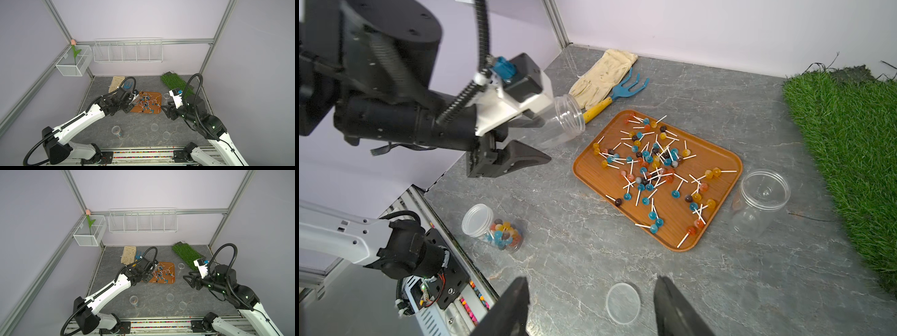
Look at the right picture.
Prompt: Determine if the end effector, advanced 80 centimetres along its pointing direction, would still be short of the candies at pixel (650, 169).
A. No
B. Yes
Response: A

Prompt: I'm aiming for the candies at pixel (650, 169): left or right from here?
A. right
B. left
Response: A

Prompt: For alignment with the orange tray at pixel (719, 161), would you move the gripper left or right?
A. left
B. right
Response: B

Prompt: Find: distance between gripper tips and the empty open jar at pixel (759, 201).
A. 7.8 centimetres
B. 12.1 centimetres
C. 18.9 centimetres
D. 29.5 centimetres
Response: D

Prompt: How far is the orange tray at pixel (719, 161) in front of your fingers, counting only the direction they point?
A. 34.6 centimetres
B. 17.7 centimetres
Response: A

